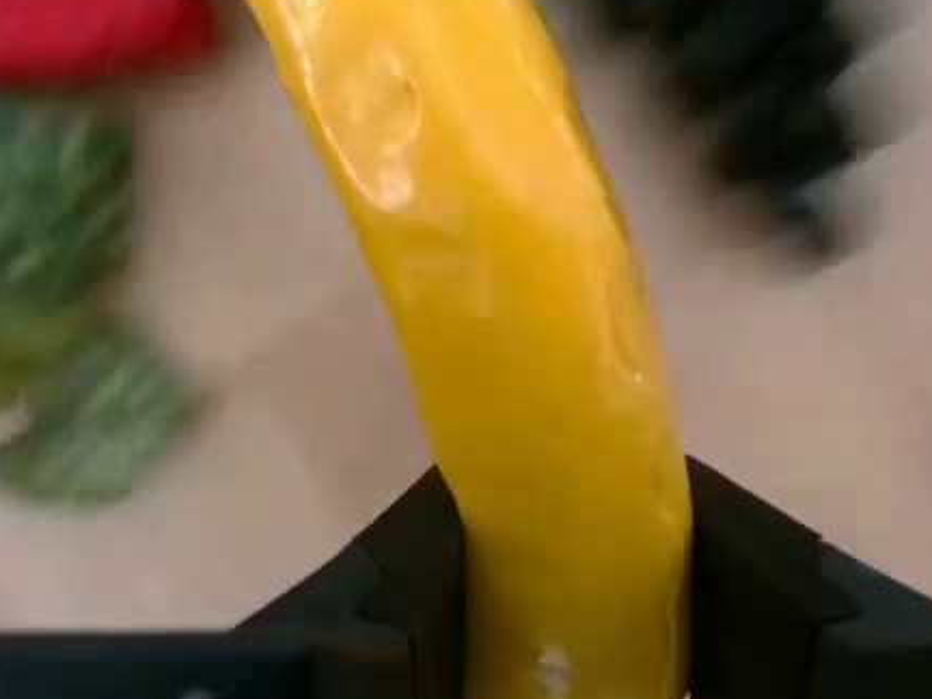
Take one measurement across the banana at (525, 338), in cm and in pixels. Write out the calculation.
Actual size: about 2.8 cm
Edges: (410, 371), (649, 303)
Apparent size = sqrt((649 - 410)^2 + (371 - 303)^2) = 248 px
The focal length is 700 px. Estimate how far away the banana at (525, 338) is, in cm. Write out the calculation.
Depth = focal length * actual size / apparent size = 700 * 2.8 / 248 = 7.9 cm
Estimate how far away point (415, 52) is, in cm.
7.0
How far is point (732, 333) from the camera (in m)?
0.191
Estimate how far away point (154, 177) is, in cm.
19.0
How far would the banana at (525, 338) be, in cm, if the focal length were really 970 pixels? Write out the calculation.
Depth = focal length * actual size / apparent size = 970 * 2.8 / 248 = 11.0 cm
